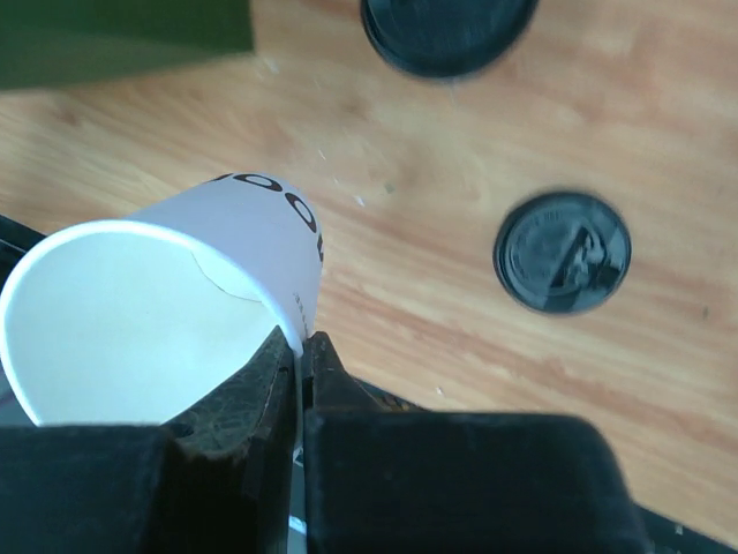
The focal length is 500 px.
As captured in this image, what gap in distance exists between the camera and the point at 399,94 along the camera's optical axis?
1.215 ft

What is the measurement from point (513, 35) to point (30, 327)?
0.241 metres

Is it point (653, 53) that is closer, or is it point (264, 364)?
point (264, 364)

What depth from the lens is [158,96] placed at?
40.3cm

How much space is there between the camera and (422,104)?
1.211 ft

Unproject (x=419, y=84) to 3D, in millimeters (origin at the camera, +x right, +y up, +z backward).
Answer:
(36, 141, -367)

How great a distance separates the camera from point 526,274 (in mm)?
366

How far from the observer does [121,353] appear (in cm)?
15.6

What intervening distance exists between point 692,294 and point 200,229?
1.183 feet

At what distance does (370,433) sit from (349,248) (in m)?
0.367

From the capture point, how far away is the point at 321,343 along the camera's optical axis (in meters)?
0.123

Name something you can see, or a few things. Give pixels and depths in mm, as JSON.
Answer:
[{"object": "wooden bench", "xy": [714, 346], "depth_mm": 366}, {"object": "small white paper cup", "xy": [149, 312], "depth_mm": 166}]

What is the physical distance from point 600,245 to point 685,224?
59 mm

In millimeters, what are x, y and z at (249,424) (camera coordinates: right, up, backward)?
(-18, -23, -75)

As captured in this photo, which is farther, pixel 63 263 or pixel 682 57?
pixel 682 57

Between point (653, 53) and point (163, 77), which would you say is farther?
point (163, 77)

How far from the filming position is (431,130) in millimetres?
371

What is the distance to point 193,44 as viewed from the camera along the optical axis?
31.8cm
